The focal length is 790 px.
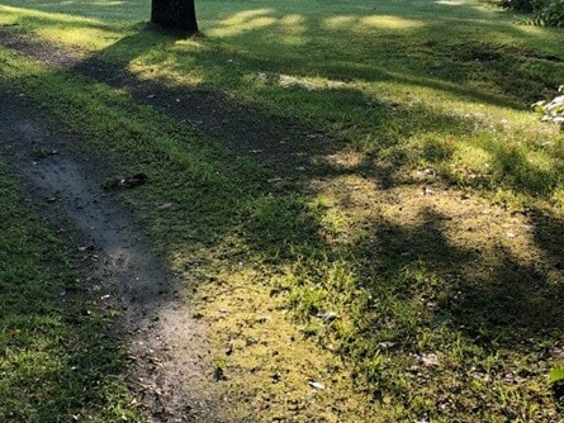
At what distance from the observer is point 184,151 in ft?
23.6

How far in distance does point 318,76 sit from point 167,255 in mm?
5906

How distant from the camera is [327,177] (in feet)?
21.4

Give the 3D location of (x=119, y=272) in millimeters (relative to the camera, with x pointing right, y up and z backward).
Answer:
(-1043, -386, -5039)

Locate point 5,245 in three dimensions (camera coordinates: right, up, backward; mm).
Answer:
(-1928, -230, -5415)

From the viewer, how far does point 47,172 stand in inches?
267

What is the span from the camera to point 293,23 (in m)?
18.1

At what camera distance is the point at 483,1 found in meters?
24.6

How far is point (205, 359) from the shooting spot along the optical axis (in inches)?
162

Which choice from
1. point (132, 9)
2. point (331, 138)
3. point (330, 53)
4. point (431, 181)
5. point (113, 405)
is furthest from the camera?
point (132, 9)

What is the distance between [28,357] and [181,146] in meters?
3.54

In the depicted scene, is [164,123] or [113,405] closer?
[113,405]

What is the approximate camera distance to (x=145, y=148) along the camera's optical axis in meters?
7.31

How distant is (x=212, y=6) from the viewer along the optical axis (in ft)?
73.2

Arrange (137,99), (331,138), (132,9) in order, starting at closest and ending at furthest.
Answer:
(331,138)
(137,99)
(132,9)

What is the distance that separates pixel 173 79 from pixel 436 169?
468 cm

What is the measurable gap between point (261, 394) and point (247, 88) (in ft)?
20.3

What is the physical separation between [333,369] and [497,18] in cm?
1680

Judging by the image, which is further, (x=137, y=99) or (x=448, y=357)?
(x=137, y=99)

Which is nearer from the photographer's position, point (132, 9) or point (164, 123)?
point (164, 123)

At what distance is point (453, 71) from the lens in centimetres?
1284

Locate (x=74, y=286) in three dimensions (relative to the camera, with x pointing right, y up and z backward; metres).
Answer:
(-1.30, -0.46, -4.89)

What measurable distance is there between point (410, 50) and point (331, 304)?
1044 centimetres
